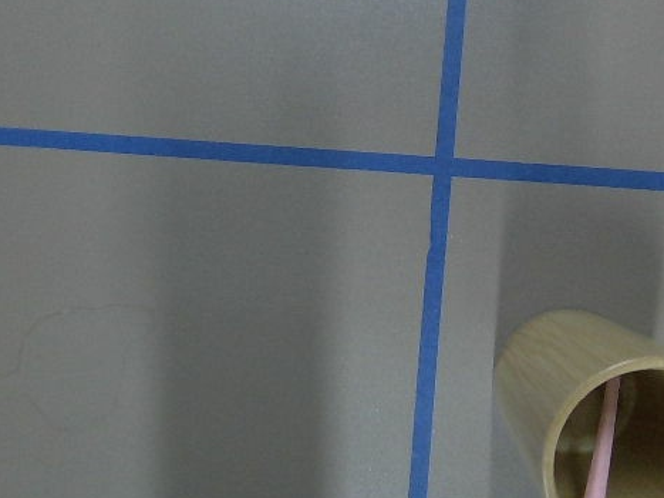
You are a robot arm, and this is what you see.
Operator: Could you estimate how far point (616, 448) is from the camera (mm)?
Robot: 328
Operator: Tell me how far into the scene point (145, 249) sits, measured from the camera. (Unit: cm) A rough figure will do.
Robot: 37
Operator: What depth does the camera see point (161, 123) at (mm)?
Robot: 365
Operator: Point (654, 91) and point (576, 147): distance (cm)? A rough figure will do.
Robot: 5
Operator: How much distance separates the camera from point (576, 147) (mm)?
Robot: 344
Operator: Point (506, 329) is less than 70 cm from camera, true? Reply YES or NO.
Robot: YES
